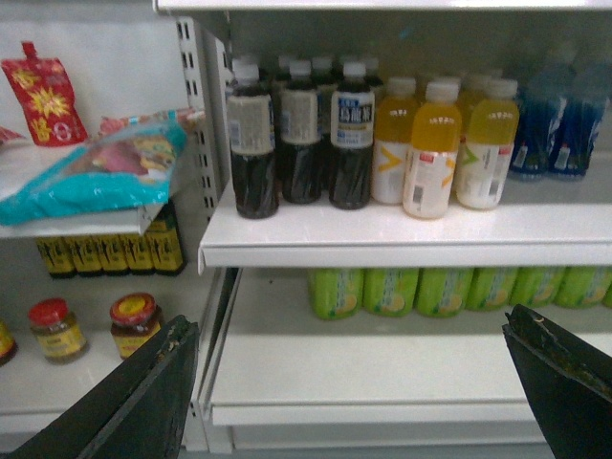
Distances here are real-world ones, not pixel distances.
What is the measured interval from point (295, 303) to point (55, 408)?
445 millimetres

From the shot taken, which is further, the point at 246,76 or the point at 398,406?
the point at 398,406

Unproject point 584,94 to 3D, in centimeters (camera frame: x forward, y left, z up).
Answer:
(65.1, -46.1, 24.2)

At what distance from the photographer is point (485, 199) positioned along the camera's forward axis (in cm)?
59.2

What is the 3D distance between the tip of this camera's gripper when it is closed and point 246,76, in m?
0.479

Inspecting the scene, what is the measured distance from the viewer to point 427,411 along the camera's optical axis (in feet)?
2.037

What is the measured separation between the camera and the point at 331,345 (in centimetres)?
71.6

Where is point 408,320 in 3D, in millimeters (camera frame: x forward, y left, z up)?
(767, -190, -168)

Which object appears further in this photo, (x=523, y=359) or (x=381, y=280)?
(x=381, y=280)

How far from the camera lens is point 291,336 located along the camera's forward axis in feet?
2.424

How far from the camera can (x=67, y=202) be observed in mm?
469

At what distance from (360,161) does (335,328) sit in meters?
0.344

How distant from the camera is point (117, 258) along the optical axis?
885 millimetres

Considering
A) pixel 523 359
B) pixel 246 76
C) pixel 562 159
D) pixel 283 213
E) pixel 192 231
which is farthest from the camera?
pixel 192 231

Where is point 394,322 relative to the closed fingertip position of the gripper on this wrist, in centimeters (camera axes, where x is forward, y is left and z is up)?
(66.5, -15.2, -14.9)

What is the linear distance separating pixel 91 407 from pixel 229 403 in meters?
0.606

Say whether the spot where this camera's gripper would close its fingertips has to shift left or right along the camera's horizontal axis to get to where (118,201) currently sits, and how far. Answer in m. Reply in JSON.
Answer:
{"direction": "left", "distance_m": 0.245}

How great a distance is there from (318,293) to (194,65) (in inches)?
19.74

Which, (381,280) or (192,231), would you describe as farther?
(192,231)

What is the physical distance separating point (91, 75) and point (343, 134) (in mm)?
526

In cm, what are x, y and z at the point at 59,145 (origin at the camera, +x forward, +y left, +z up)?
(74.2, 48.8, 17.5)

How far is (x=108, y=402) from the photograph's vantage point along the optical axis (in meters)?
0.069

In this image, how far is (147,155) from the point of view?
555 mm

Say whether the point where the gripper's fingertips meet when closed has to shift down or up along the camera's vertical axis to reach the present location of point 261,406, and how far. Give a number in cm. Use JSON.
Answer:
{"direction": "down", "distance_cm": 25.2}

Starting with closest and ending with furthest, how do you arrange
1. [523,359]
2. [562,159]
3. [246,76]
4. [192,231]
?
[523,359] → [246,76] → [562,159] → [192,231]

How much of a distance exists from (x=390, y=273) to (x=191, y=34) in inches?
22.92

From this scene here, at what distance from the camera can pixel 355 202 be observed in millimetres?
604
